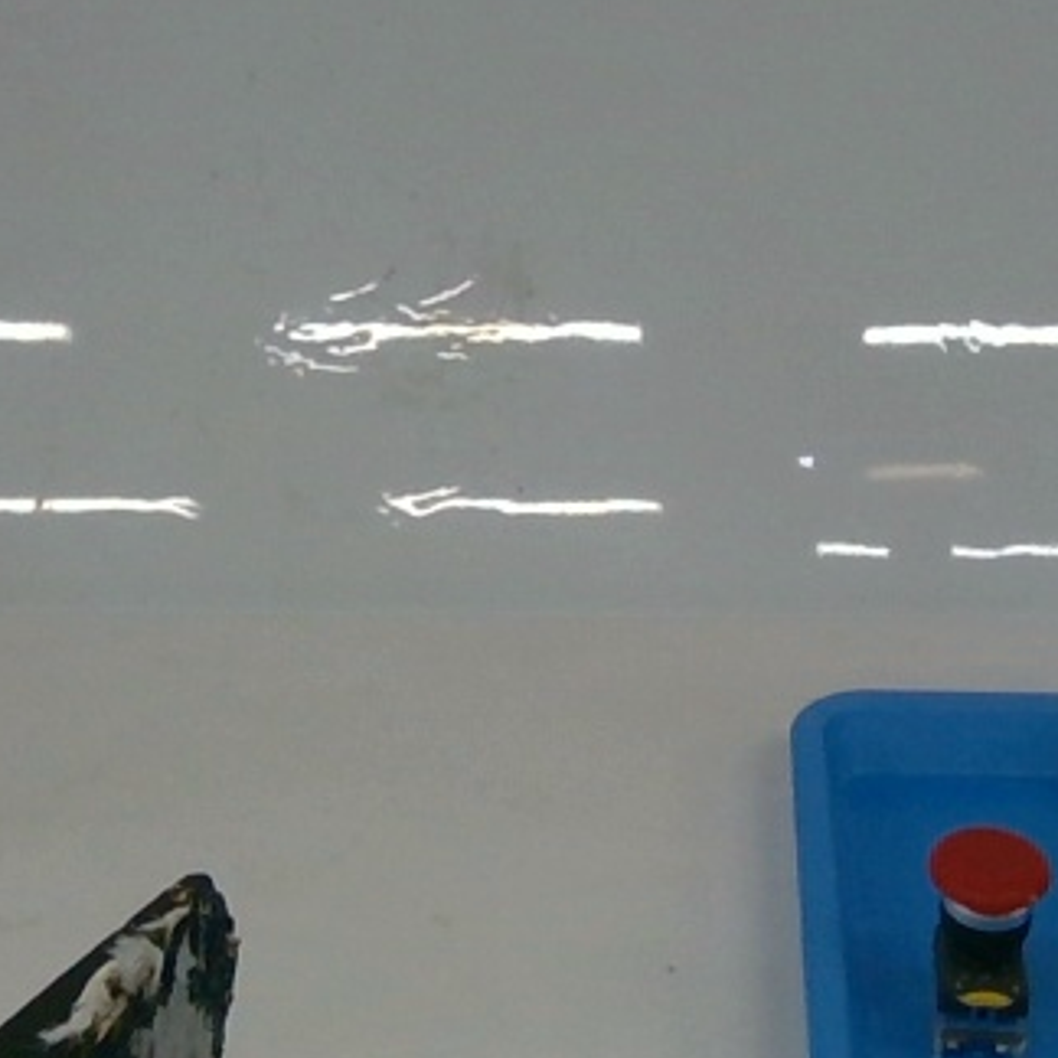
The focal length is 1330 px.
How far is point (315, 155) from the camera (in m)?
0.715
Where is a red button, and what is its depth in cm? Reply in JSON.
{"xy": [987, 876], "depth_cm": 41.1}
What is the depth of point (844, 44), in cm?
69.7
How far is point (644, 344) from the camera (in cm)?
72.3
